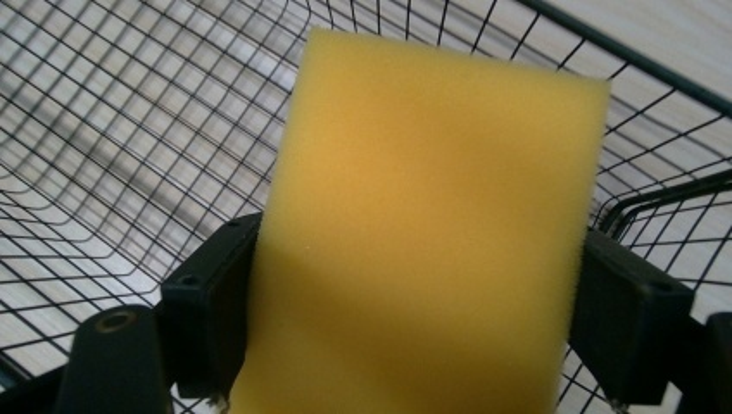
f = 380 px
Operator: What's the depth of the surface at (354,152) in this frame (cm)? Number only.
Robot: 8.0
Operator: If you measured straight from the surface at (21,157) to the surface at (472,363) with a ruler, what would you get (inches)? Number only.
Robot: 8.7
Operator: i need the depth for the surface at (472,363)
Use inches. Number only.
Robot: 3.0
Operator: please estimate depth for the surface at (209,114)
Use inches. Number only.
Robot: 6.9
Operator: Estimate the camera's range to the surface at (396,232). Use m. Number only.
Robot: 0.079
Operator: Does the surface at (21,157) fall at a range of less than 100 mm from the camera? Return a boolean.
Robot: false
